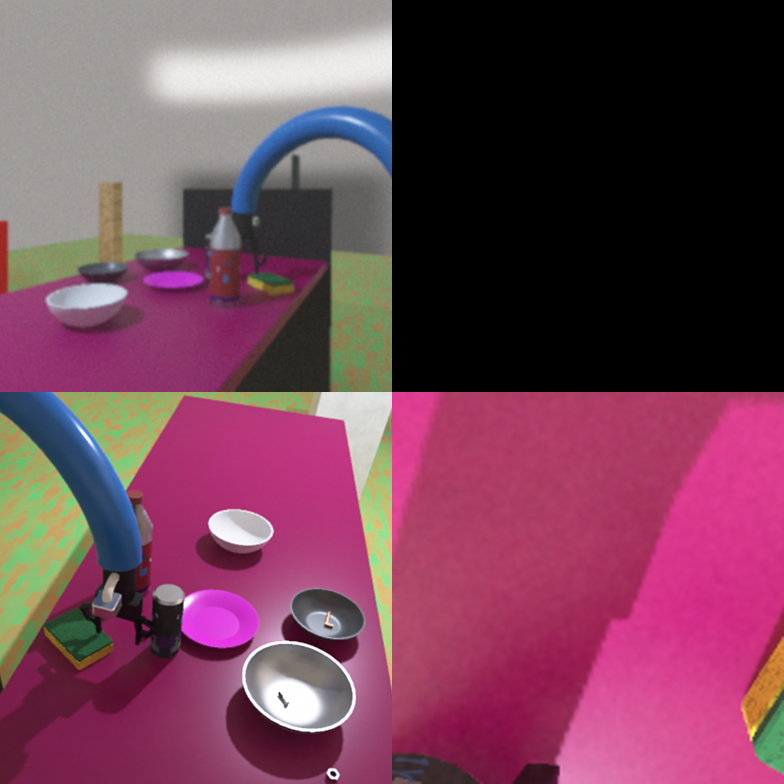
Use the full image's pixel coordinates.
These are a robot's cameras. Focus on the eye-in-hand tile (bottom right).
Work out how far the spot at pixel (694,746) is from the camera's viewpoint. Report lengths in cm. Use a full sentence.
Along the camera's viewing axis, the spot at pixel (694,746) is 16.2 cm out.
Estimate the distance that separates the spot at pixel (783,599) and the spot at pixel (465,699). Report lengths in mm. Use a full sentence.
The spot at pixel (783,599) and the spot at pixel (465,699) are 84 mm apart.
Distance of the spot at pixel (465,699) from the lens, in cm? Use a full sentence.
The z-distance from the camera to the spot at pixel (465,699) is 16.8 cm.
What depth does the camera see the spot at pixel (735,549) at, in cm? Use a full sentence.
The camera sees the spot at pixel (735,549) at a depth of 15.2 cm.
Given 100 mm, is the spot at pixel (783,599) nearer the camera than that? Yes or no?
no
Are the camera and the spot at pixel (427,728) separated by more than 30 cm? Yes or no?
no
